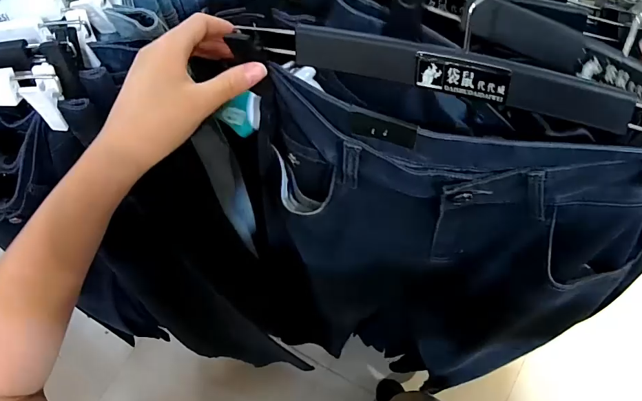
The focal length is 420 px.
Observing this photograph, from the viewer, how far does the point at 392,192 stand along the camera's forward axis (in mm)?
334

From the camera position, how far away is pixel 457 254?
0.40 meters

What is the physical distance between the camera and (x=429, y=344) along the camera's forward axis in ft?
1.85

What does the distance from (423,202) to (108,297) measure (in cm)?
72.2

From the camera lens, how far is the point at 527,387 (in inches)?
48.39

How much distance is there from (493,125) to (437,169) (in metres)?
0.06

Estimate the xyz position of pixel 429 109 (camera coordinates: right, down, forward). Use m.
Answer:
(0.077, -0.065, 0.290)

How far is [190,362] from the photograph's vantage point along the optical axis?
117.8 cm

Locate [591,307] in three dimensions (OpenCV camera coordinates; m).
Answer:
(0.271, 0.118, 0.359)

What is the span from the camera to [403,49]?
242mm

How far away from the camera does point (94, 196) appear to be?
0.778 ft

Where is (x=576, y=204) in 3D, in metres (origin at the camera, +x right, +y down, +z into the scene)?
(0.189, 0.007, 0.275)

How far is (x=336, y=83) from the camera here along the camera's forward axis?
0.34m

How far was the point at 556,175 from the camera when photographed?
26.5 cm
